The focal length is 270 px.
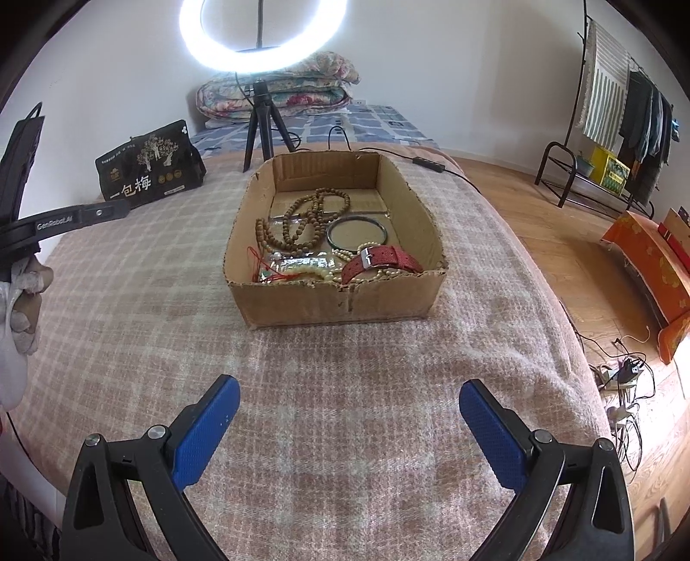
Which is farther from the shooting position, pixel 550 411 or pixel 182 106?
pixel 182 106

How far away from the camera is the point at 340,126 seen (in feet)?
2.577

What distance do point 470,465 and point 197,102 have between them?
4.651ft

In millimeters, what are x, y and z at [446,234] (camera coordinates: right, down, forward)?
(125, -83, 311)

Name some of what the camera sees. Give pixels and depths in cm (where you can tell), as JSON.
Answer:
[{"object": "box", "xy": [341, 307], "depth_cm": 19.3}, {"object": "dark bangle", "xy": [356, 235]}, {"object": "red strap", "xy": [380, 261], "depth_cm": 18.4}]

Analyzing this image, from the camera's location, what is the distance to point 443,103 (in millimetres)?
1271

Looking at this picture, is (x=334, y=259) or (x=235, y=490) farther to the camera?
(x=334, y=259)

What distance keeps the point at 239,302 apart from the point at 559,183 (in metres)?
2.410

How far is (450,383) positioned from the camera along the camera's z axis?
0.184m

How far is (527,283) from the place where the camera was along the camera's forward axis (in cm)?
25.5

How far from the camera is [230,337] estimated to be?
0.210 metres

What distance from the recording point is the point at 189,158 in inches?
14.99

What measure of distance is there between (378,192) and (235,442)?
355mm

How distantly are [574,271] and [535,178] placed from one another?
47.08 inches

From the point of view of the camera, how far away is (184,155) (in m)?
0.373

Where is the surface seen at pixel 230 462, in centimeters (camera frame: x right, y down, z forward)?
(-7.9, 11.1, 14.4)

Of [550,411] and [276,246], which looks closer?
[550,411]

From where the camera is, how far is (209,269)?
0.871 ft
